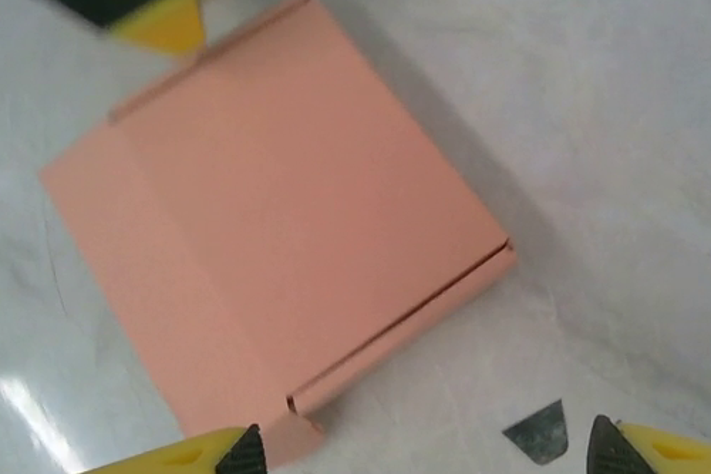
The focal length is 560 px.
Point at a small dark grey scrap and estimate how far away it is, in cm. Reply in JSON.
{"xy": [539, 432], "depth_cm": 23.4}
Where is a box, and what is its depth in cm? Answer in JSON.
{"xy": [283, 229], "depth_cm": 21.8}
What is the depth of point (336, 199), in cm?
22.0
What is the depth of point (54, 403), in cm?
24.1
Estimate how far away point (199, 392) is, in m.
0.204
